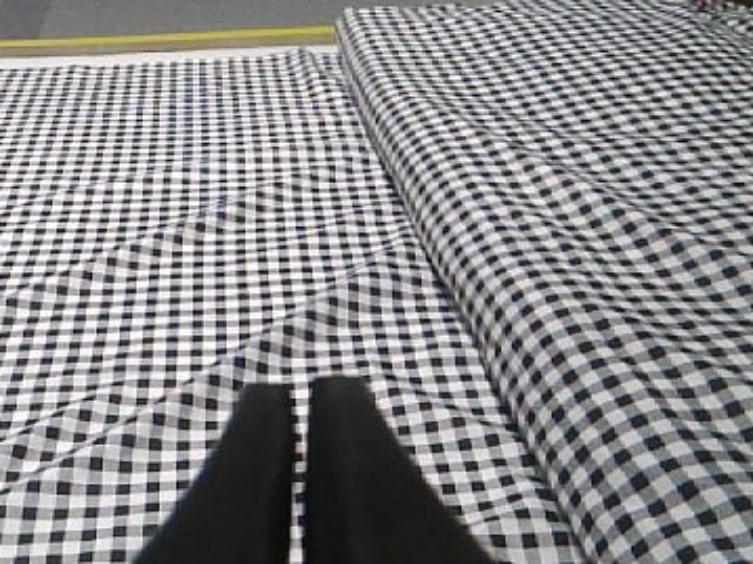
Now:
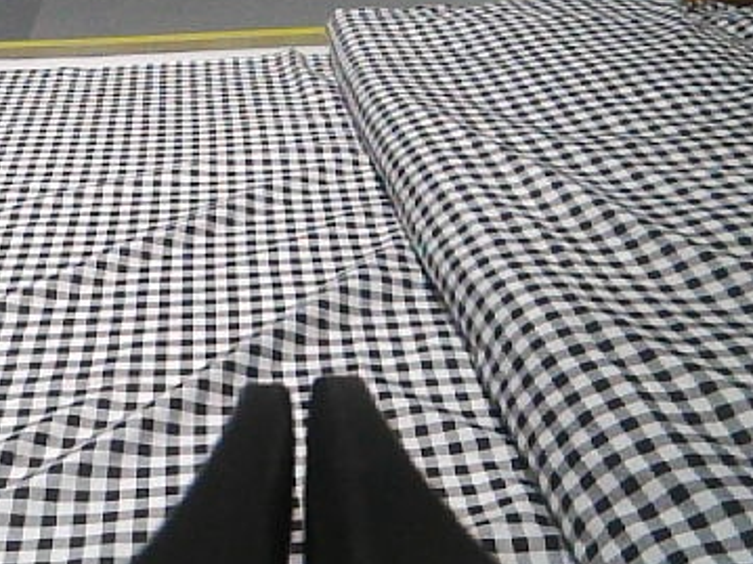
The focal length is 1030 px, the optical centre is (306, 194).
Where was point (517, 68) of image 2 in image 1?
[526, 67]
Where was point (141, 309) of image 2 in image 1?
[152, 305]
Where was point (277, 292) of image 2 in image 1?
[287, 289]
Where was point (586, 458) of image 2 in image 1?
[595, 454]
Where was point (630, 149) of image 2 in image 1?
[639, 148]
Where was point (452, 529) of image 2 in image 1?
on the gripper
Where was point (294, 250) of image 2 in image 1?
[304, 248]
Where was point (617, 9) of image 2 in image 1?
[627, 8]
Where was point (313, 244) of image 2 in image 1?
[323, 241]
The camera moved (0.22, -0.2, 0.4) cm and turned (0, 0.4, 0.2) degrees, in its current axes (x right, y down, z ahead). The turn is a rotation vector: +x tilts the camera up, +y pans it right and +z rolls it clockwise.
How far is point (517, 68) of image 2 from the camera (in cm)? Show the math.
In image 1: (526, 67)
Lens distortion: small
Corrected for the turn = (526, 67) rotated by (0, -0.4, -0.2) degrees = (518, 66)
Shift in y = 66 - 68 = -2 px, too small to triangulate
Depth by eye ≈ 122.3 cm
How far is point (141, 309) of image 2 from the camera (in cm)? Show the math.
In image 1: (152, 305)
Lens distortion: small
Corrected for the turn = (152, 305) rotated by (0, -0.4, -0.2) degrees = (145, 306)
Shift in x = 145 - 141 = 4 px, too small to triangulate
Depth by eye ≈ 93.2 cm
